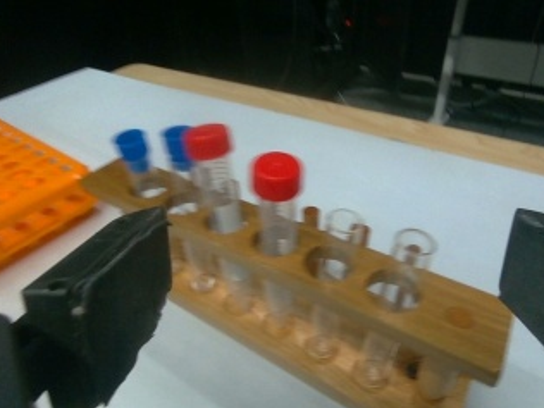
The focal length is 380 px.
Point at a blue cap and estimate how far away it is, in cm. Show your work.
Location: (129, 140)
Edge pixels: (128, 132), (136, 170)
Apparent size = sqrt((136 - 128)^2 + (170 - 132)^2) = 39 px
Physical size ≈ 2.0 cm
Depth = focal length * physical size / apparent size = 380 * 2.0 / 39 = 19.5 cm
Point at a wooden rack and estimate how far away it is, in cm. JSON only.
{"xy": [451, 333], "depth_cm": 14.0}
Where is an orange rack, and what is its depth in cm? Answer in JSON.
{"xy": [9, 197], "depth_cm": 28.7}
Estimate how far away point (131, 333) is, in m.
0.07
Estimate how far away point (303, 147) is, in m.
0.41
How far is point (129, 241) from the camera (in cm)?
7.2
